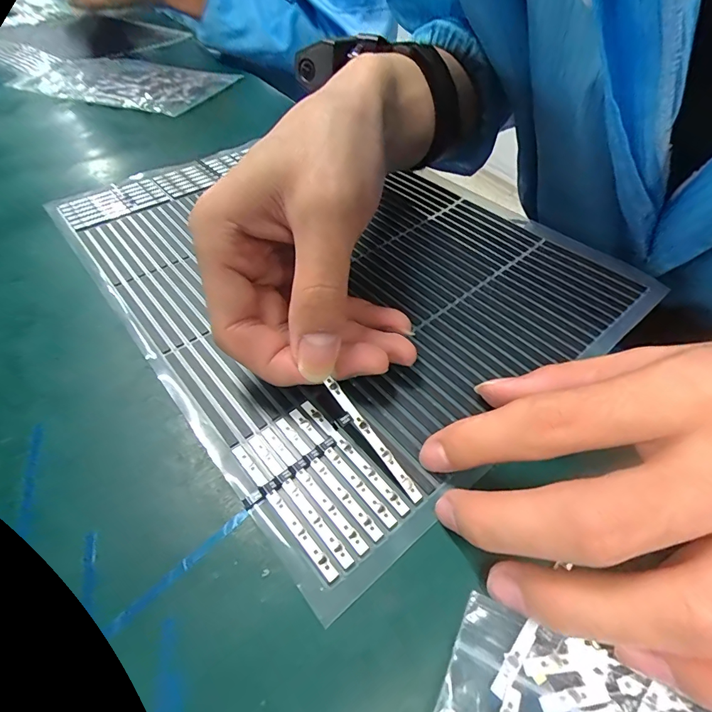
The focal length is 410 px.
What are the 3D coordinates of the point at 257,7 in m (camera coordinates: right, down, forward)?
(-0.112, -0.395, 0.463)

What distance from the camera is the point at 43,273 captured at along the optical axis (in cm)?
23.1

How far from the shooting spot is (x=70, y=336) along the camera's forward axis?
200 mm

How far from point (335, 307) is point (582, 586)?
11.1 cm

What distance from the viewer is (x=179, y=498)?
0.484ft

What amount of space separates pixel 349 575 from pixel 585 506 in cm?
7.5

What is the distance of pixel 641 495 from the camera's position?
9.8cm

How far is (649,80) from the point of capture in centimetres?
16.7

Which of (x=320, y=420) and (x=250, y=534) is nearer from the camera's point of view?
(x=250, y=534)

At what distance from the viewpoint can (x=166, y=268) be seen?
0.232m

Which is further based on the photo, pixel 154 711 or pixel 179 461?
pixel 179 461

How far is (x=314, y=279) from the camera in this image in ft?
0.489

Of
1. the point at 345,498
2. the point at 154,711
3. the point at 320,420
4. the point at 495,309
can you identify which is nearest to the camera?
the point at 154,711

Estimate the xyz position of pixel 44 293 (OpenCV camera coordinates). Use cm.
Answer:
(-16.7, -3.3, 21.8)

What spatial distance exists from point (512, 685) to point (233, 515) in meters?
0.097

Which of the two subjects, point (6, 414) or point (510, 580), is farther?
point (6, 414)

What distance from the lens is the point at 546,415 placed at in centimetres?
12.4

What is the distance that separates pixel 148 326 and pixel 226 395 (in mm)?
62

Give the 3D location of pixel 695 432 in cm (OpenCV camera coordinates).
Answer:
(9.2, 2.1, 11.0)

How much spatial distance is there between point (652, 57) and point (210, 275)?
0.193 meters

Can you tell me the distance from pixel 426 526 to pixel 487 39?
26.0 cm

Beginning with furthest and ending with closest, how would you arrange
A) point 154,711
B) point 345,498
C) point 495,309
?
point 495,309
point 345,498
point 154,711

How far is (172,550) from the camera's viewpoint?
13.6cm
